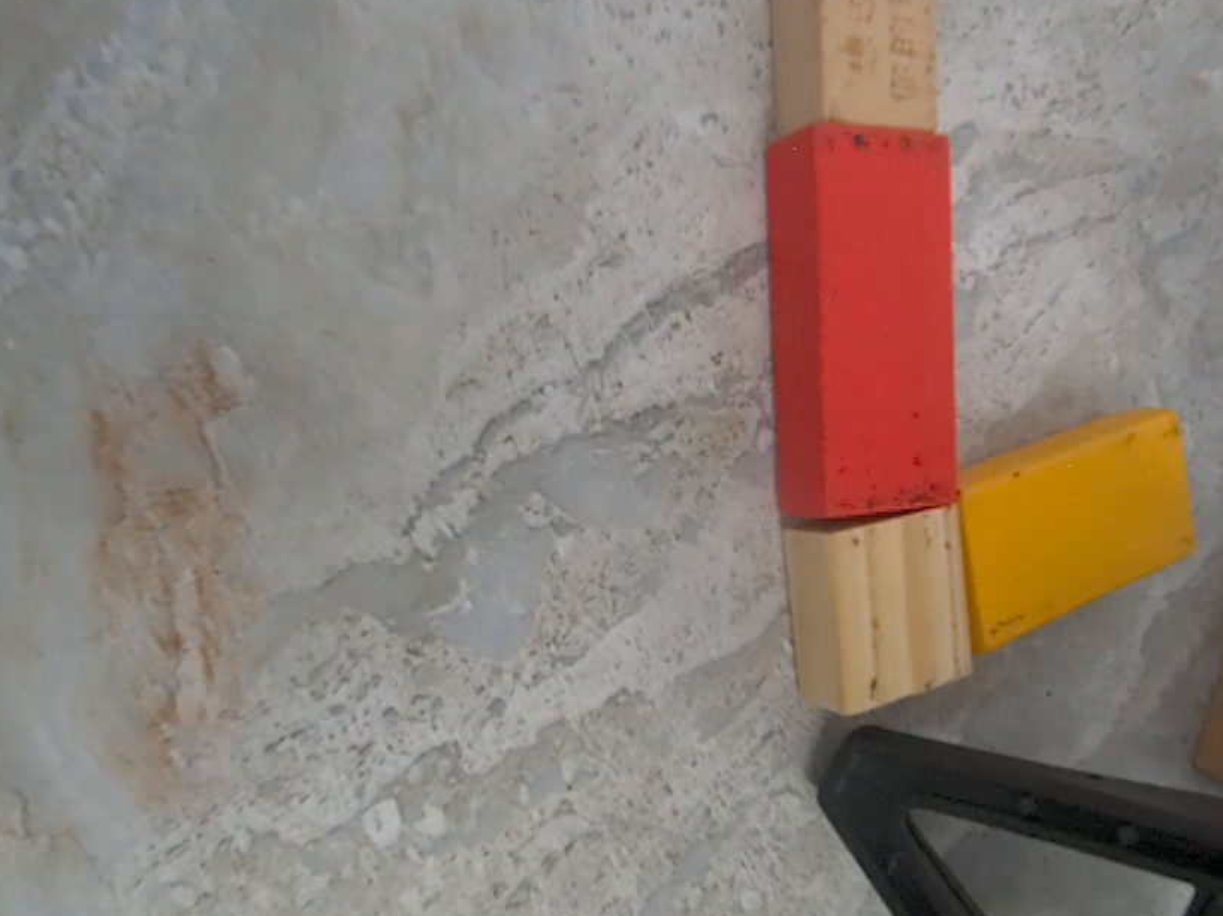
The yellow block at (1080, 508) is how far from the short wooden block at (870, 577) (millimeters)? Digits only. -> 51
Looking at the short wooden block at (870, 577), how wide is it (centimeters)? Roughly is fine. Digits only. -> 3
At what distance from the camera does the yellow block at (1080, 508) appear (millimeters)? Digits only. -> 192
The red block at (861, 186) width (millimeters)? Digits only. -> 32
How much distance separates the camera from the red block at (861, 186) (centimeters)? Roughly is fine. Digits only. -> 17
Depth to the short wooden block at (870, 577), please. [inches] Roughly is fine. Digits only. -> 7
